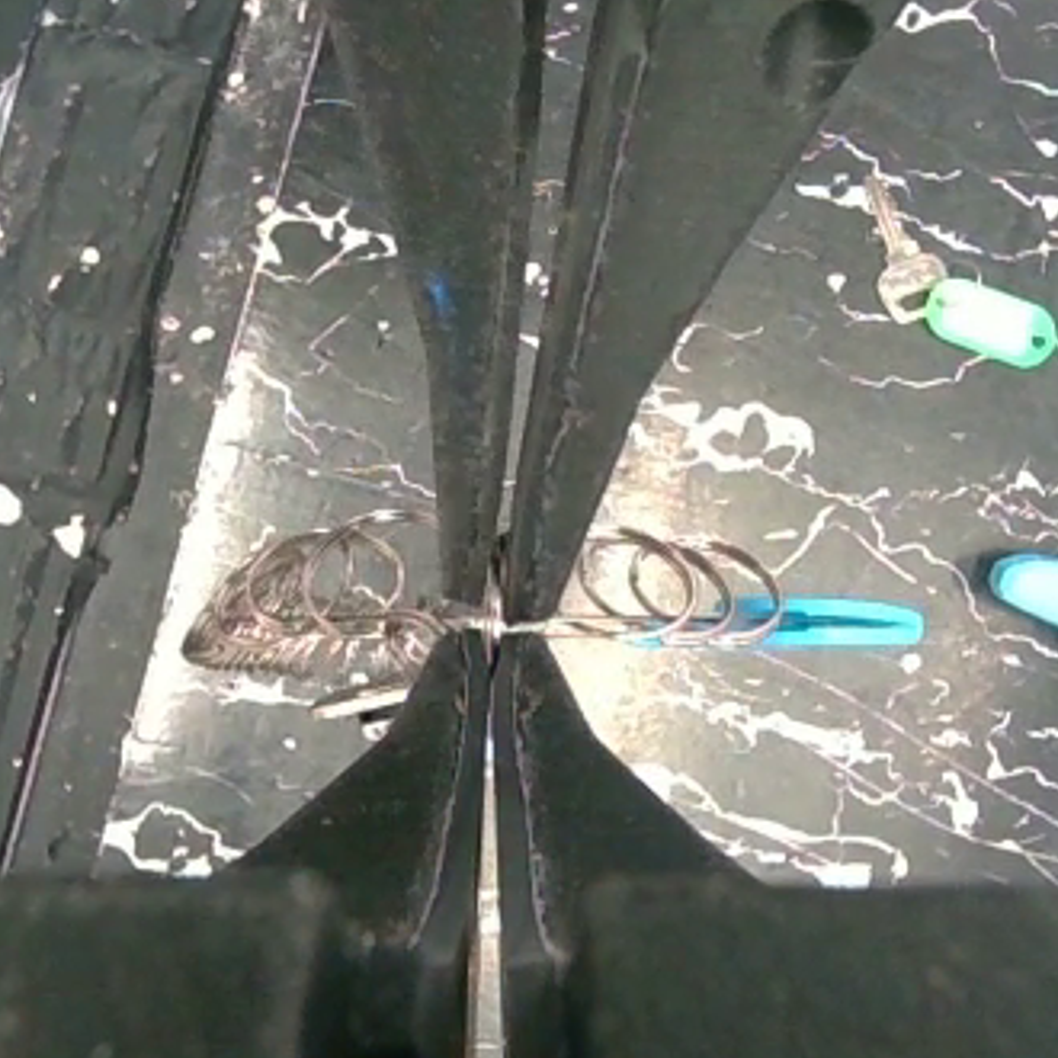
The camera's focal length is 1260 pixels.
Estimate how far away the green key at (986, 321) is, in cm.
45.7
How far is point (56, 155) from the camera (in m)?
0.432
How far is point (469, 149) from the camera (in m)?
0.104
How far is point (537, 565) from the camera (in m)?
0.143
